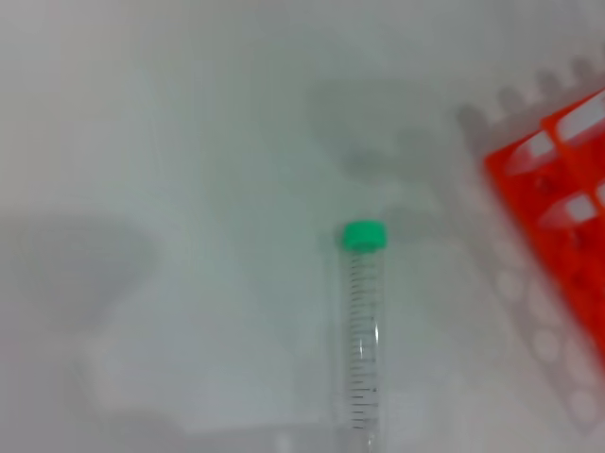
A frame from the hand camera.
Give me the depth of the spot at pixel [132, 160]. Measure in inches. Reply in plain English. Looks like 10.8 inches.
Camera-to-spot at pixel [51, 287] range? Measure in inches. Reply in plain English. Close to 9.6 inches.
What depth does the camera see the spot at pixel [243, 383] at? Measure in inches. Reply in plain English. About 10.2 inches.
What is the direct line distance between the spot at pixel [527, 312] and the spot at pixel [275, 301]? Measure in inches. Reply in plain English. Approximately 5.8 inches.
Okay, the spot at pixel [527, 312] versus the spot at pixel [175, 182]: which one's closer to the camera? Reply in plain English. The spot at pixel [175, 182] is nearer the lens.
